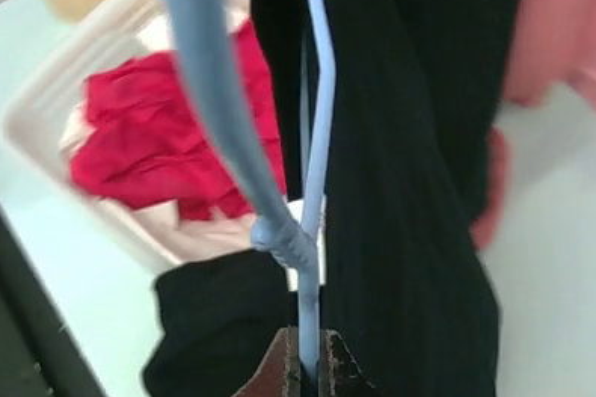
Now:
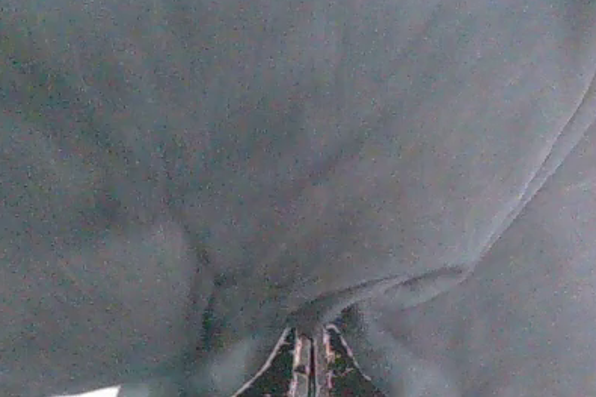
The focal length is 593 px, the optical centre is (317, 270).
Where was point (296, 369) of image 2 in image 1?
on the gripper
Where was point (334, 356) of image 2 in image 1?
on the gripper
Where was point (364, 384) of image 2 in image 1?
on the gripper
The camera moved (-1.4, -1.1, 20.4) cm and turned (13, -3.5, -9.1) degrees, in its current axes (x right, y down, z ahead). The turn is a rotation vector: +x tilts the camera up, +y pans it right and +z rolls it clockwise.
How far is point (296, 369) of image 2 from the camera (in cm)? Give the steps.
In image 1: it moves with the camera, so can't triangulate
Depth ≈ 11.4 cm
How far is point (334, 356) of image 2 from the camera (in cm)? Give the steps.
In image 1: it moves with the camera, so can't triangulate
Depth ≈ 11.9 cm
